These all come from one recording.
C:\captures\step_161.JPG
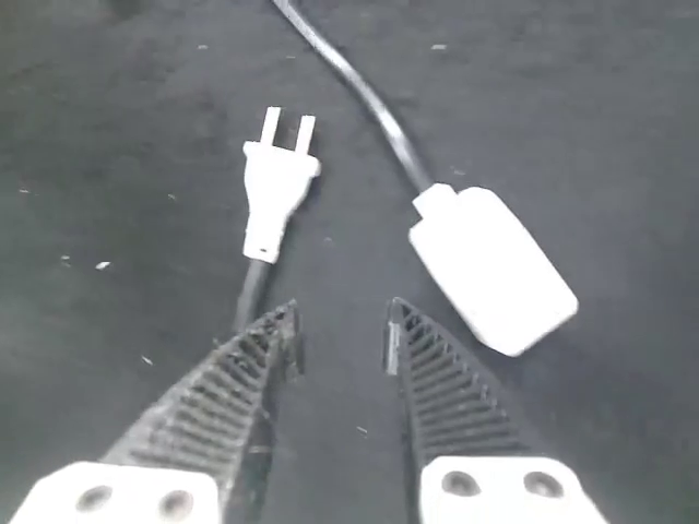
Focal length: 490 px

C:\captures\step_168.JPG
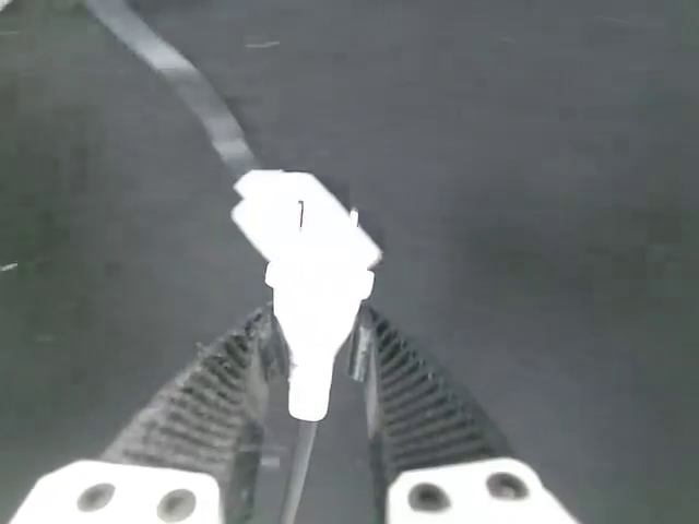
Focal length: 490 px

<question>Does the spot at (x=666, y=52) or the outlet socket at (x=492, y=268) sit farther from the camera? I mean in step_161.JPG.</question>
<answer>spot at (x=666, y=52)</answer>
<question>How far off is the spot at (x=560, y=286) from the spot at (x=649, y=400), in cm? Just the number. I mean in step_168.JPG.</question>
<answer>7.1</answer>
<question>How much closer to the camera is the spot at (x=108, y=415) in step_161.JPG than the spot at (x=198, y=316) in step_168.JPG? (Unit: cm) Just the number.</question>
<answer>4.6</answer>
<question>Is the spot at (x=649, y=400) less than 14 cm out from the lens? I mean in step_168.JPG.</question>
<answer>No</answer>
